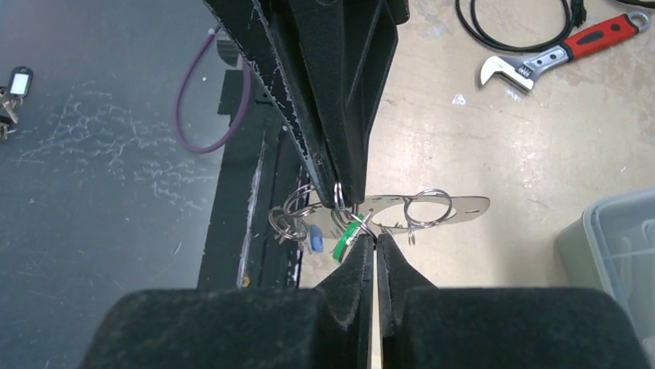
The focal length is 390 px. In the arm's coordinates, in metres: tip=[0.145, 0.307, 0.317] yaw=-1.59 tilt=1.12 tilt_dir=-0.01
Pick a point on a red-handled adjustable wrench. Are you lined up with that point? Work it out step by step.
Red-handled adjustable wrench: pixel (523, 68)
Spot straight below the gripper: (383, 265)
Error right in the image ≈ 0.181 m
Error up in the image ≈ 0.245 m
Image right, in the arm's axes = (cos(yaw), sin(yaw)) = (cos(-1.59), sin(-1.59)) = (-0.019, -1.000)
Image up, in the arm's axes = (-sin(yaw), cos(yaw)) = (1.000, -0.019)
Move = error right × image right + error up × image up = 0.181 × (-0.019, -1.000) + 0.245 × (1.000, -0.019) = (0.242, -0.186) m
Target = tip + move = (0.145, 0.307) + (0.242, -0.186) = (0.387, 0.121) m
Length of the move = √(0.242² + (-0.186)²) = 0.305 m
Lined up (within 0.02 m)? 0.305 ≥ 0.02, so no
